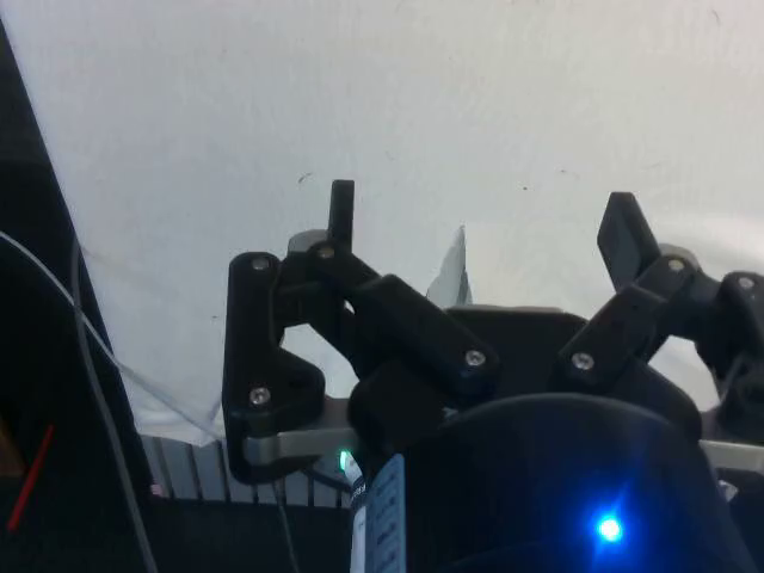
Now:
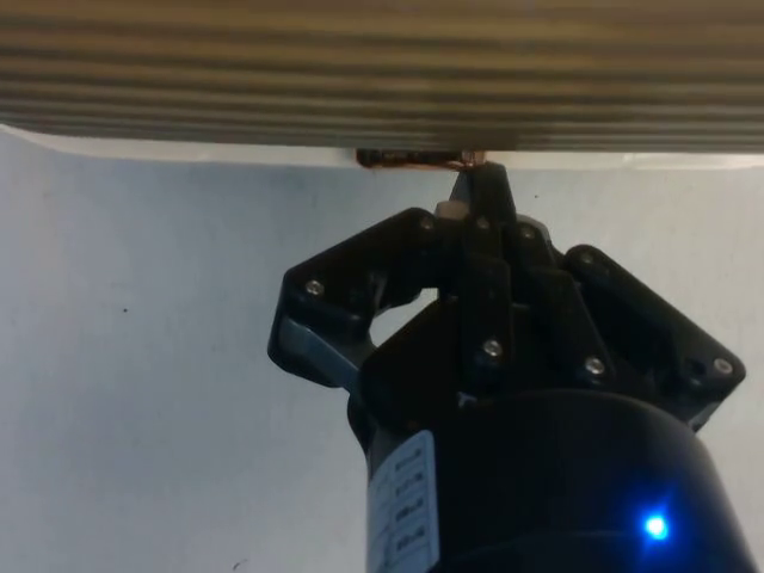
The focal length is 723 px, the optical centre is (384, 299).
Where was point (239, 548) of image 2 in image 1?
[303, 160]
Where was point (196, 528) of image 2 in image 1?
[268, 138]
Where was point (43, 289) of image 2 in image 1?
out of view
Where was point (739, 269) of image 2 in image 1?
out of view
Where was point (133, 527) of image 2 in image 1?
[216, 133]
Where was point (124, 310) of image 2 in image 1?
out of view
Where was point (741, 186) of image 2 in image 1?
out of view
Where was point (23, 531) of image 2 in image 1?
[124, 132]
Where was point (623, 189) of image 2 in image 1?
out of view
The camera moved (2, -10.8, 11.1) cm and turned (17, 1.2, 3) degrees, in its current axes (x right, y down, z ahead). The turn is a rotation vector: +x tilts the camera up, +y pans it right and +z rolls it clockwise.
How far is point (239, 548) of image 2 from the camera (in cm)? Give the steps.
In image 1: (303, 160)
Lens distortion: small
Without the rotation = (303, 160) rotated by (-17, -1.2, -3) degrees = (287, 381)
Parallax in y = 381 − 548 = -167 px
Pixels from centre = 381 − 299 = 82 px
Depth = (focal length × move down − pixels from centre × move ahead) ÷ parallax = (723 × (-10.8) − 82 × 11.1) ÷ (-167) = (-7808.4 − 910.2) ÷ (-167) = -8718.6 ÷ (-167) = 52.2 cm
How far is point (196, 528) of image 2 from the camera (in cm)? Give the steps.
In image 1: (268, 138)
Lens distortion: small
Without the rotation = (268, 138) rotated by (-17, -1.2, -3) degrees = (252, 362)
Parallax in y = 362 − 528 = -166 px
Pixels from centre = 362 − 299 = 63 px
Depth = (focal length × move down − pixels from centre × move ahead) ÷ parallax = (723 × (-10.8) − 63 × 11.1) ÷ (-166) = (-7808.4 − 699.3) ÷ (-166) = -8507.7 ÷ (-166) = 51.3 cm
